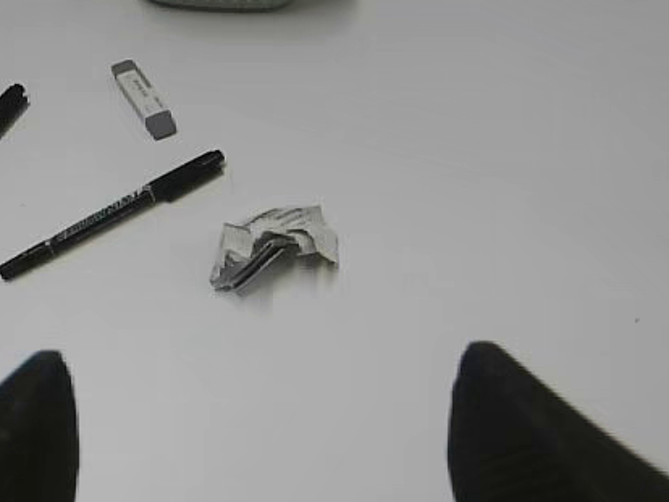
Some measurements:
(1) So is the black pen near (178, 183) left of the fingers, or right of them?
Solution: left
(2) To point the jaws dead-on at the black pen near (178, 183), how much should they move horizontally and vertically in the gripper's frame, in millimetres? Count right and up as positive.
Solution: (-45, -80)
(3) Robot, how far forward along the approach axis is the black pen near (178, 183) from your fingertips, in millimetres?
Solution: 321
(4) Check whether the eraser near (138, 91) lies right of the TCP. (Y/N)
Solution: N
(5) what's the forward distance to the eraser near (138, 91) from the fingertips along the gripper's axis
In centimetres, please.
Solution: 38.4
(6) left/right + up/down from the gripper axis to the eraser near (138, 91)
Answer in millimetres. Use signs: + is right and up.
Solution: (-73, -43)
